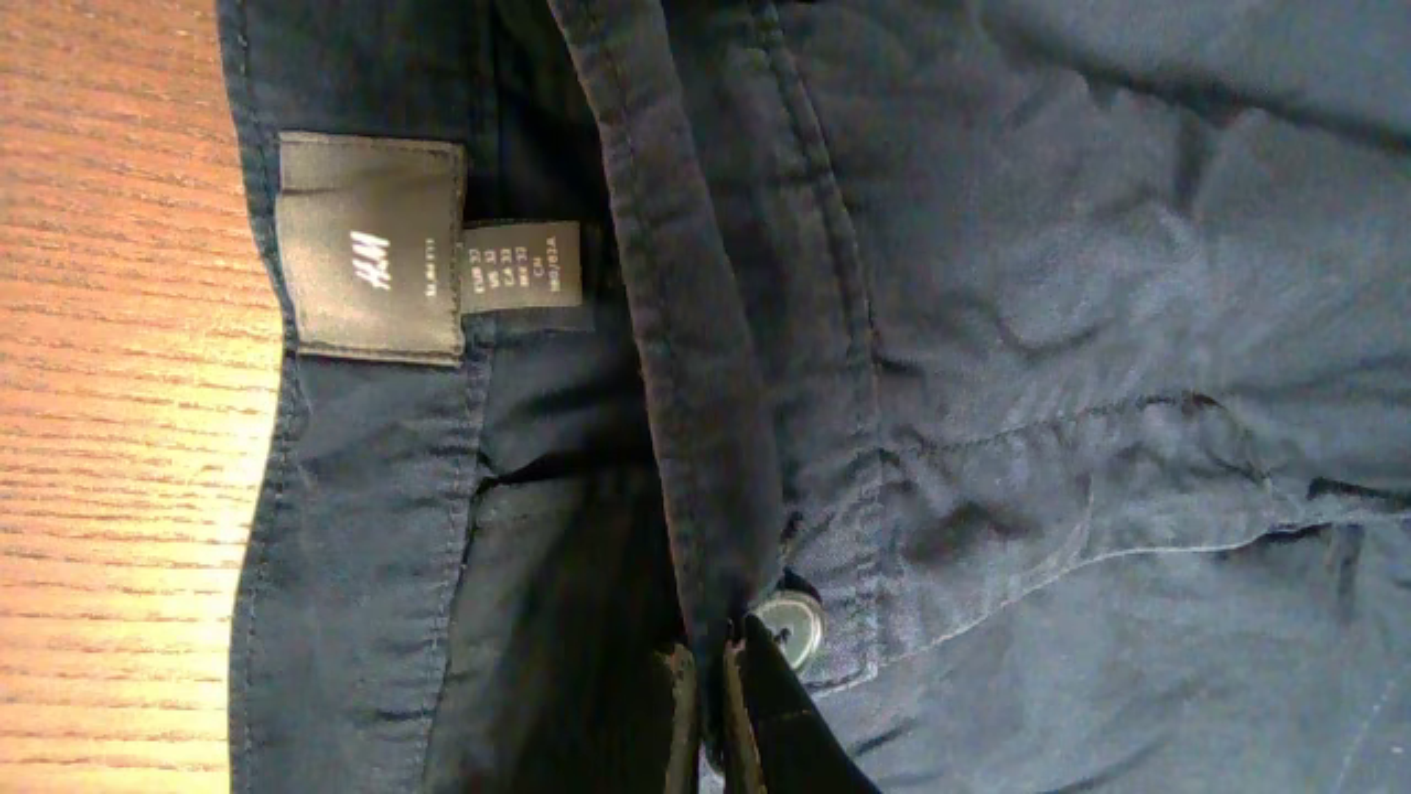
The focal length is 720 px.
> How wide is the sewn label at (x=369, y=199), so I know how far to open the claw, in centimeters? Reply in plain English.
The real-world width of the sewn label at (x=369, y=199) is close to 3.0 cm.
